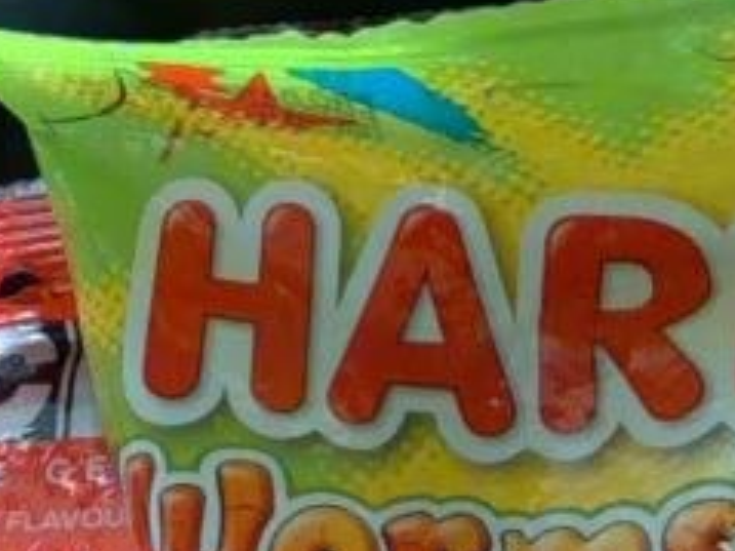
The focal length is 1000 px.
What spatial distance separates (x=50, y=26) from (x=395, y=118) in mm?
60

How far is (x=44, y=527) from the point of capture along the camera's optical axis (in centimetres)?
11.6

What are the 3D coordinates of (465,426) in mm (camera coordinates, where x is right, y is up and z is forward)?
(8, -13, 91)

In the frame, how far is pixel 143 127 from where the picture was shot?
9.3 centimetres

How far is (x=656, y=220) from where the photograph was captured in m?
0.091

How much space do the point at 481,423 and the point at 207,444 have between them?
2.5 centimetres

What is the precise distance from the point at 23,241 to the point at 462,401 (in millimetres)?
60

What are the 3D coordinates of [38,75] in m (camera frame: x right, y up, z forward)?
(-0.032, 0.019, 0.094)

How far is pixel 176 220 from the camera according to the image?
93 mm

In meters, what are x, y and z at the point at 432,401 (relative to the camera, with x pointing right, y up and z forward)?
(0.005, -0.011, 0.091)

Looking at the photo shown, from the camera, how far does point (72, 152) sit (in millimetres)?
94

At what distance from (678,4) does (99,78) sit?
52 mm

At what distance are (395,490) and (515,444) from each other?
0.011 metres

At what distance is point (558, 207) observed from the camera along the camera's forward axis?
0.091 metres

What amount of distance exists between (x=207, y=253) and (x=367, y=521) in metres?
0.029

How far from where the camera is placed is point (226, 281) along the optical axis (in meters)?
0.092

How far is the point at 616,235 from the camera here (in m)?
0.091

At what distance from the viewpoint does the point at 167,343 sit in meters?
0.093
